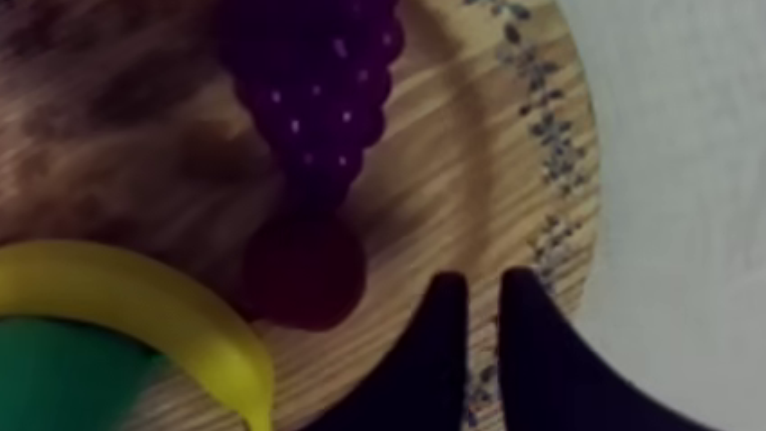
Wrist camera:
Input: Please give distance of the wooden board @ 458,163 from the small red fruit @ 300,273. Measure in cm. Just the number.
Output: 8.3
Input: What's the small red fruit @ 300,273's width, in cm? Just the number.
Output: 5.5
Input: In this picture, how far from the camera is the small red fruit @ 300,273, in cm? Just the number.
Output: 28.5
